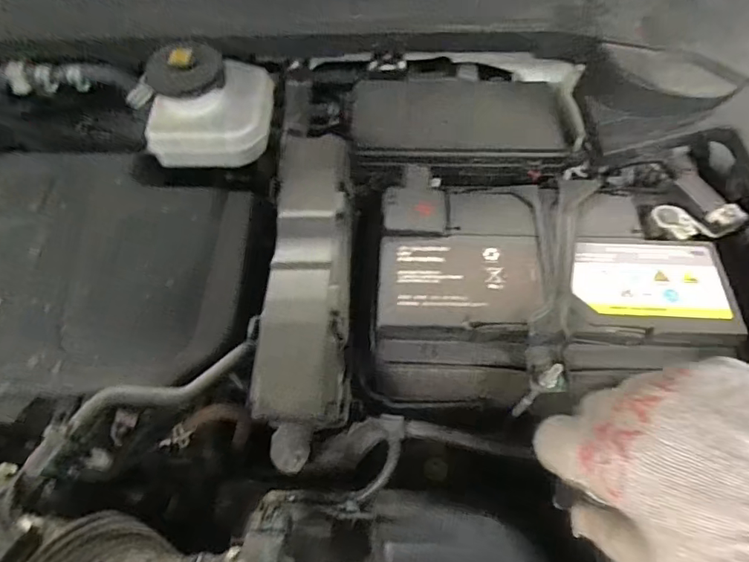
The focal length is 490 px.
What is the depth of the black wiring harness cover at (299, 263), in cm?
39.7
